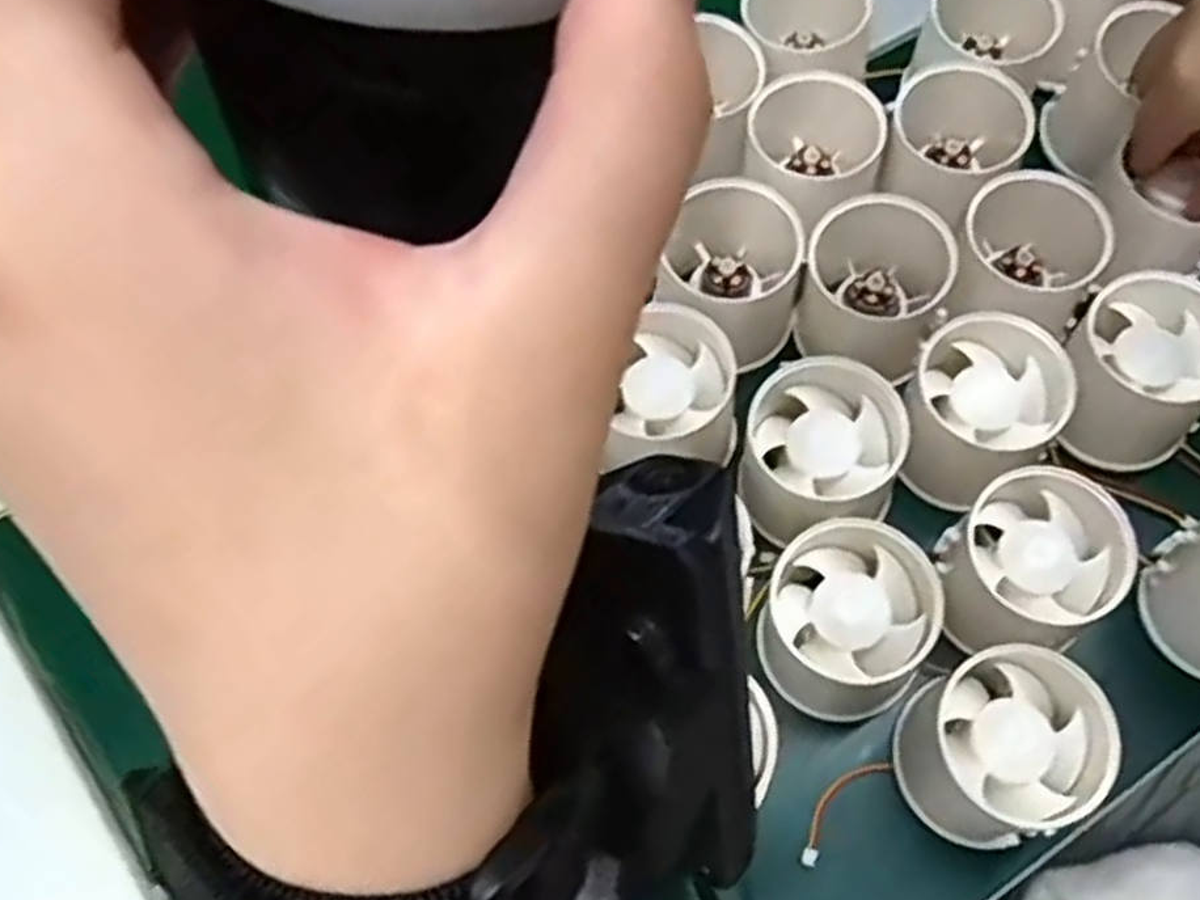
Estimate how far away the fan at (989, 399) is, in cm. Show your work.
Opposite edges: (964, 314), (964, 512)
Actual size ≈ 6.9 cm
Size in pixels = 512 − 314 = 198 px
Focal length ≈ 1000 px
Depth = focal length × actual size ÷ size in pixels = 1000 × 6.9 ÷ 198 = 34.8 cm
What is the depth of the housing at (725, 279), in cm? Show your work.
Opposite edges: (739, 177), (740, 373)
Actual size ≈ 7.3 cm
Size in pixels = √((740 − 739)² + (373 − 177)²) = 196 px
Depth = focal length × actual size ÷ size in pixels = 1000 × 7.3 ÷ 196 = 37.2 cm
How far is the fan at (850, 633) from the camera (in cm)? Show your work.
Opposite edges: (850, 517), (850, 723)
Actual size ≈ 6.7 cm
Size in pixels = 723 − 517 = 206 px
Depth = focal length × actual size ÷ size in pixels = 1000 × 6.7 ÷ 206 = 32.5 cm
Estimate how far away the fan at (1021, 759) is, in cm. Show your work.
Opposite edges: (891, 746), (1122, 746)
Actual size ≈ 7.1 cm
Size in pixels = 1122 − 891 = 231 px
Depth = focal length × actual size ÷ size in pixels = 1000 × 7.1 ÷ 231 = 30.7 cm
